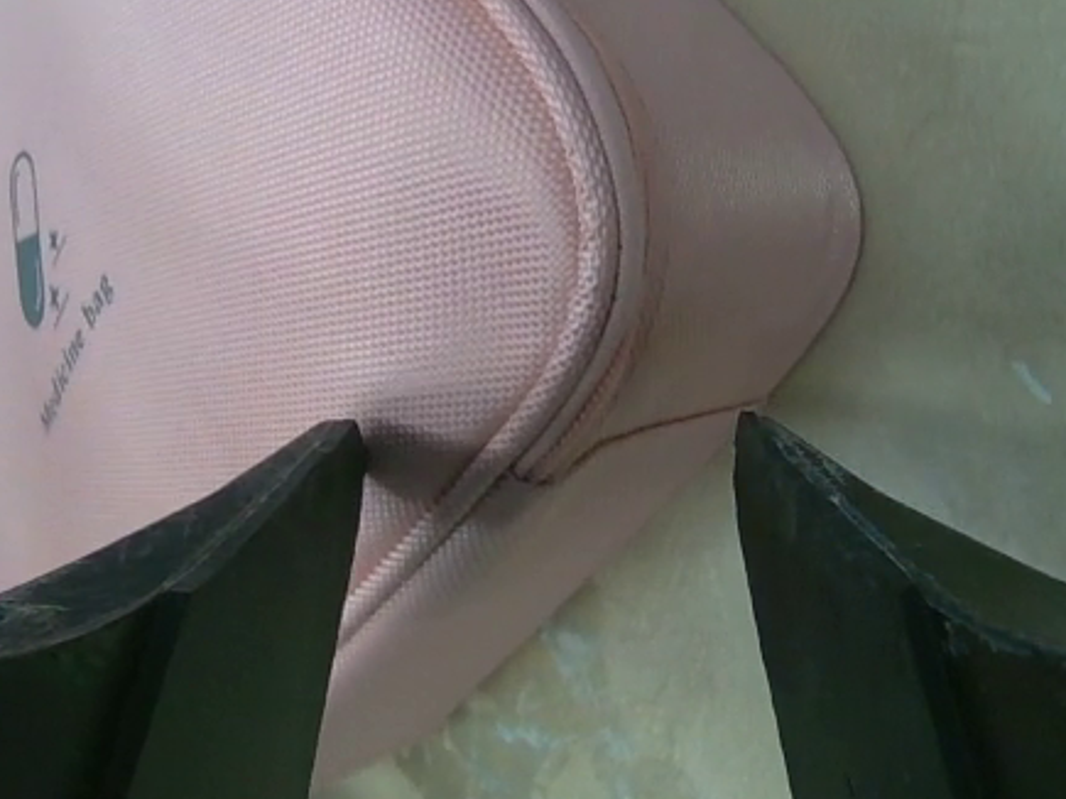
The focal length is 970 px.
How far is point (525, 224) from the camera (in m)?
0.129
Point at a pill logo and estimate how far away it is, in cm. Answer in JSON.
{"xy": [23, 172], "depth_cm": 23.3}
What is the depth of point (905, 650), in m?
0.076
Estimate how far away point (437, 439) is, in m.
0.142
